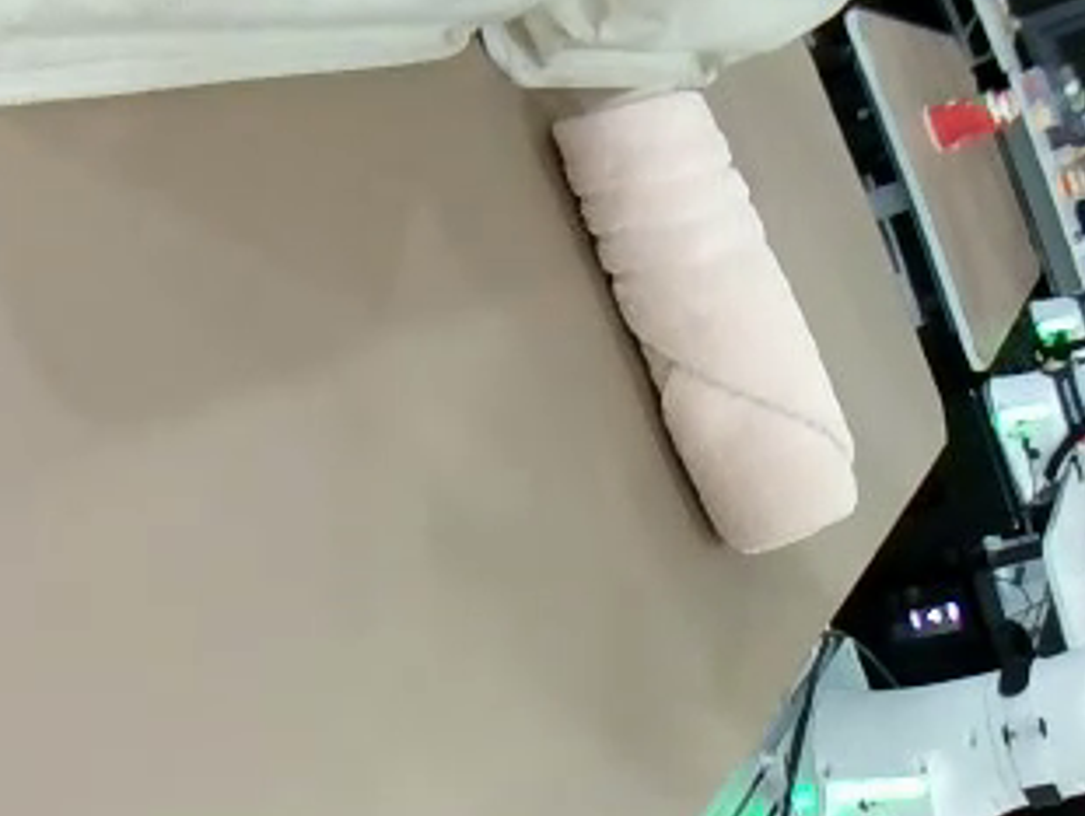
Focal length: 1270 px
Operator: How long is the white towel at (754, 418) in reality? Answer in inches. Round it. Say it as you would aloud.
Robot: eight inches
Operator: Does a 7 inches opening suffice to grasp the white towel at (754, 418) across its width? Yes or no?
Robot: yes
